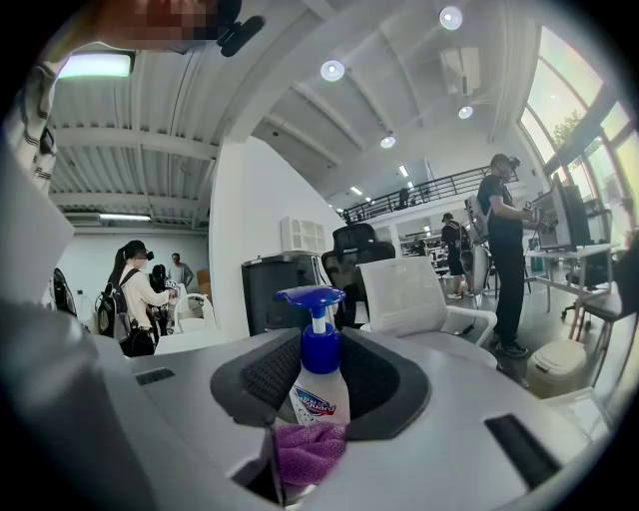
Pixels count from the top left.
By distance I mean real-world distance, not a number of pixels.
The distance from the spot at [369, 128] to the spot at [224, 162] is five hundred sixty-six centimetres.
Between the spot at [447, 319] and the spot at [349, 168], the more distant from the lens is the spot at [349, 168].
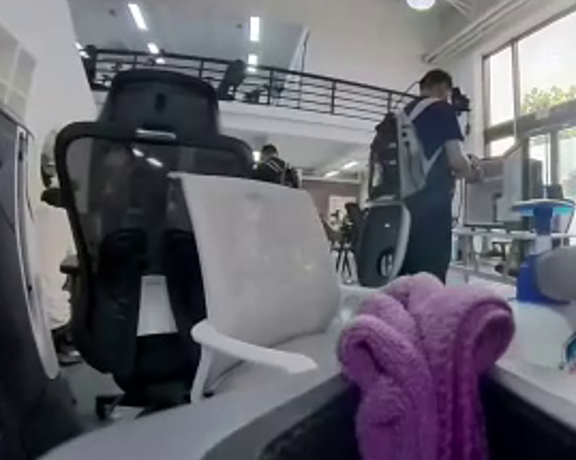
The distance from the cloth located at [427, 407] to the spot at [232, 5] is six hundred ninety-one centimetres.
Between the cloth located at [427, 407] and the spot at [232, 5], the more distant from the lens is the spot at [232, 5].
